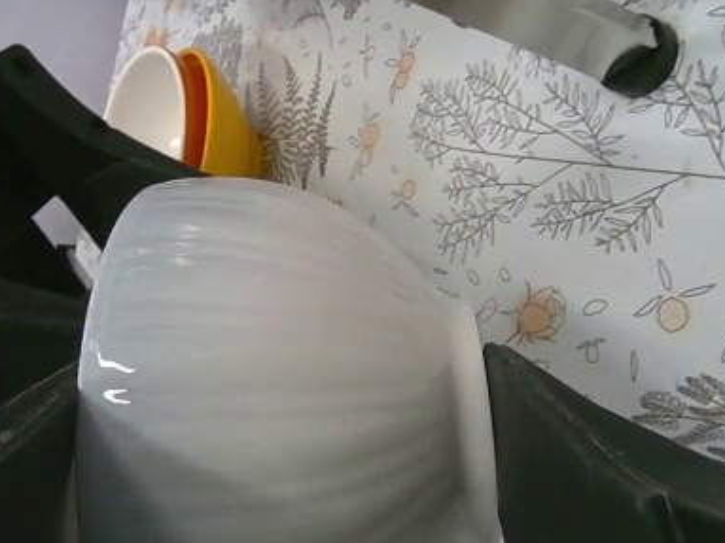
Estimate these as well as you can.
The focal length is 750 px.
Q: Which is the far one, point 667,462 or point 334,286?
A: Of the pair point 667,462 and point 334,286, the one farther out is point 334,286.
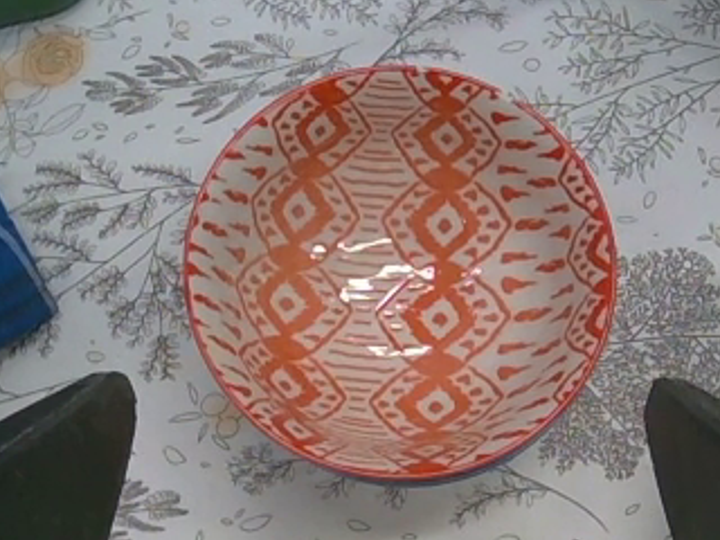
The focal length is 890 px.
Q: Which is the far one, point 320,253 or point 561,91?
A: Of the pair point 320,253 and point 561,91, the one farther out is point 561,91.
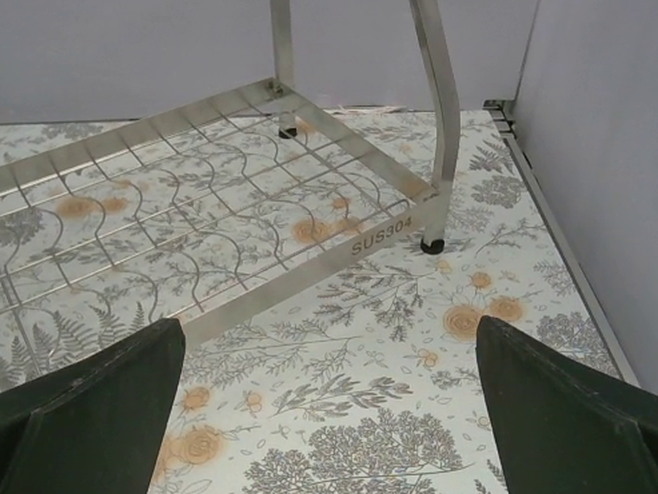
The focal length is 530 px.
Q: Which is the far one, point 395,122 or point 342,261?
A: Of the pair point 395,122 and point 342,261, the one farther out is point 395,122.
